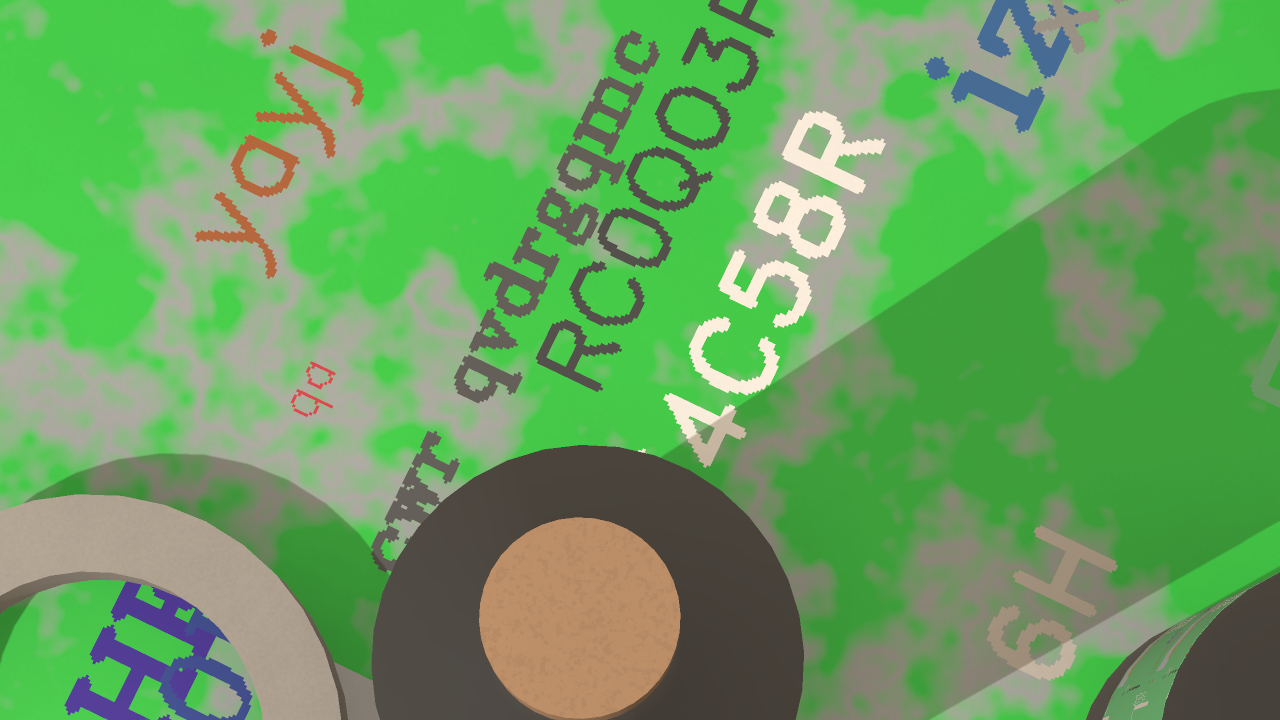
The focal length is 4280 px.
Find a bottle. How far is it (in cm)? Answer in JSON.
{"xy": [587, 600], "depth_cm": 63.8}
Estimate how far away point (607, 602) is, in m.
0.638
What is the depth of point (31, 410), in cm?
94.4
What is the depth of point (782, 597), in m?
0.748
